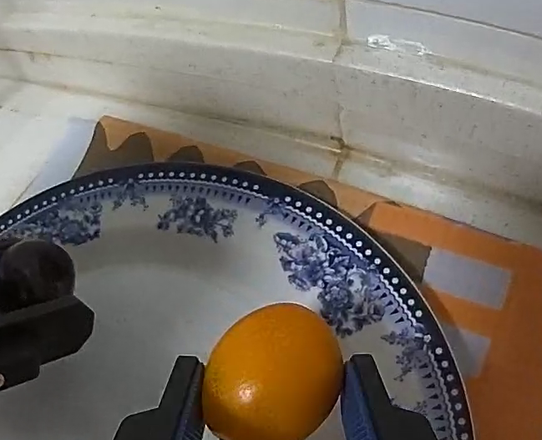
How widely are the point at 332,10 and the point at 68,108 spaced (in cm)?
15.5

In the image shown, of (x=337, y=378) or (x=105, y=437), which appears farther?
(x=105, y=437)

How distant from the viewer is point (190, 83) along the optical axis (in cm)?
22.0

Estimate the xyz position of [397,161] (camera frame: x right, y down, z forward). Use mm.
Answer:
(49, -23, 194)

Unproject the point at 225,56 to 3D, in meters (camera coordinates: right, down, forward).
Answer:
(-0.018, -0.065, 0.197)

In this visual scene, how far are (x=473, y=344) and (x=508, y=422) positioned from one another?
0.089 ft

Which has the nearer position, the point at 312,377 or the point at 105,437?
the point at 312,377

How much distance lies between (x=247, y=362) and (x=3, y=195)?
0.591 feet

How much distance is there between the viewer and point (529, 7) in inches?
5.27

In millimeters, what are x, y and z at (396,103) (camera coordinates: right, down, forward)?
(44, -41, 175)

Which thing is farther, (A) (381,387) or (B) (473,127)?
(B) (473,127)

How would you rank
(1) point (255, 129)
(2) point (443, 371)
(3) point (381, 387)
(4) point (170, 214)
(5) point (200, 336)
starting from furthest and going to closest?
(1) point (255, 129), (4) point (170, 214), (5) point (200, 336), (2) point (443, 371), (3) point (381, 387)

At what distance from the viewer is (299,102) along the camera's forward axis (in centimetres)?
19.8

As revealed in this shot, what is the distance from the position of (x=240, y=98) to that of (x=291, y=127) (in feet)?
0.080

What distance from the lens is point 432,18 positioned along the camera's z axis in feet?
0.511

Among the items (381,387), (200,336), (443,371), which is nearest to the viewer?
(381,387)

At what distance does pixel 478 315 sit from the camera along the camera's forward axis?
0.494 feet

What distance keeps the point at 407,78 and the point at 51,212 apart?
0.144 m

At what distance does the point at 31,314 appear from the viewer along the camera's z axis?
0.414 ft

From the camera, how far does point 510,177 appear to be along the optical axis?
0.171 metres

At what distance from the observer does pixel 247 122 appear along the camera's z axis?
0.723 feet

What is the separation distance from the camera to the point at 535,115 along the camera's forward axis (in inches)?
5.82

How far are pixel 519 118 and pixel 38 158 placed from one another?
0.214 m
